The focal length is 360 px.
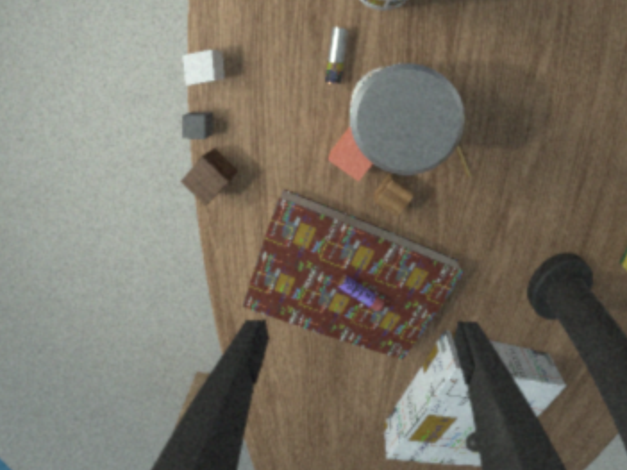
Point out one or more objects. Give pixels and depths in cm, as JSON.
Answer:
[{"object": "block", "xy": [349, 156], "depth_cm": 30.4}, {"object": "cube", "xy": [209, 176], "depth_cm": 32.1}, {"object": "battery", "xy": [361, 293], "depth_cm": 35.6}, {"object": "can", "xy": [406, 118], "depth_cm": 21.2}, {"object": "book", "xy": [358, 252], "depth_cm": 35.1}]

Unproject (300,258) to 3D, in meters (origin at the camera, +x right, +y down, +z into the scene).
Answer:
(-0.013, 0.023, 0.360)

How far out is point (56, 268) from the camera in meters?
1.256

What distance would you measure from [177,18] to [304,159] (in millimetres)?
814

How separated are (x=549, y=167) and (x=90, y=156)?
1237 mm

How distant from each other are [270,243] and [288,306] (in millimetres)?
77

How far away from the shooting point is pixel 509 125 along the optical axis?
11.94 inches

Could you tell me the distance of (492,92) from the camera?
292mm

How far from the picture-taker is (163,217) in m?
1.105

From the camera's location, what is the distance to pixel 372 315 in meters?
0.383

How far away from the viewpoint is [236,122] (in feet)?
1.090

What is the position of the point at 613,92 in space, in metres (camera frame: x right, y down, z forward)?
(0.307, -0.162, 0.265)

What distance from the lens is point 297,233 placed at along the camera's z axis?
0.348m

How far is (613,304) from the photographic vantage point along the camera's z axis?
375mm
